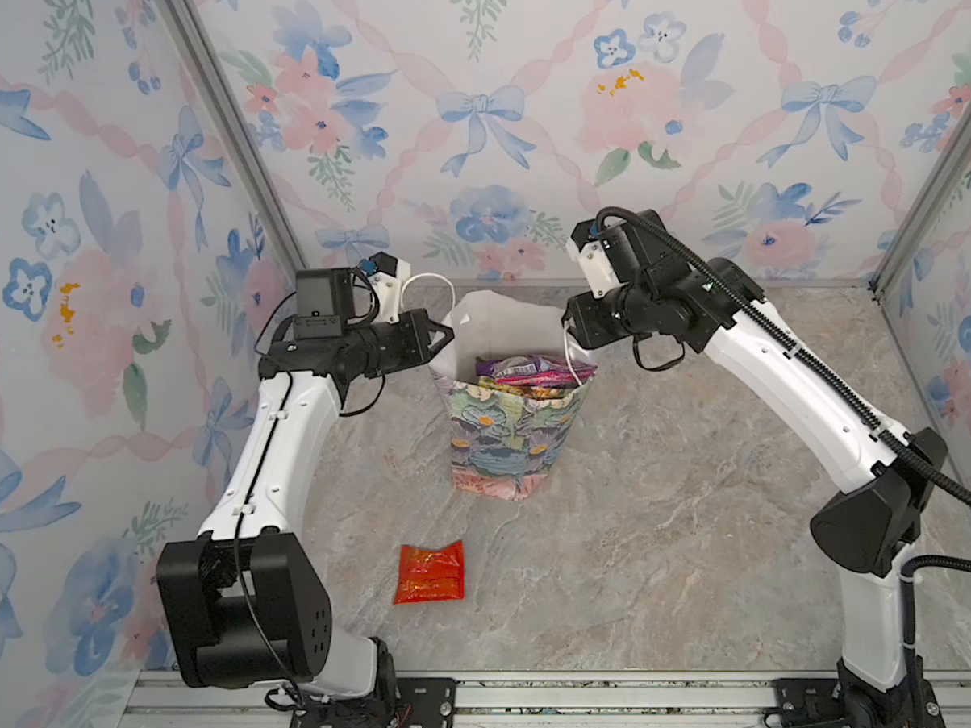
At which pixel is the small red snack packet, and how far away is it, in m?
(423, 575), 0.847 m
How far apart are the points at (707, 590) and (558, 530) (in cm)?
22.9
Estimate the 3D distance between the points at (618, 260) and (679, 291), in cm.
8.8
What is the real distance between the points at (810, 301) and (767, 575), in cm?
58.1
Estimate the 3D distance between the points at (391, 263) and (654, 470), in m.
0.52
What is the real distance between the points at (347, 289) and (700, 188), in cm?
69.4
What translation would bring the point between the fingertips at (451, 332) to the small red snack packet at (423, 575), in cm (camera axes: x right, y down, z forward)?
-4.2, 34.1, 2.0
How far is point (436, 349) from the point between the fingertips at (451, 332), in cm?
4.9
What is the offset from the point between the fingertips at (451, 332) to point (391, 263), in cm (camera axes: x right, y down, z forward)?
-6.3, -8.6, -7.0
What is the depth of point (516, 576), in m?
0.86
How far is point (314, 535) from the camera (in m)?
0.90
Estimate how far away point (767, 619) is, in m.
0.83
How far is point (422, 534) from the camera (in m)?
0.90
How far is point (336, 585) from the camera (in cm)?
85.4
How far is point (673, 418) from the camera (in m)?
1.03
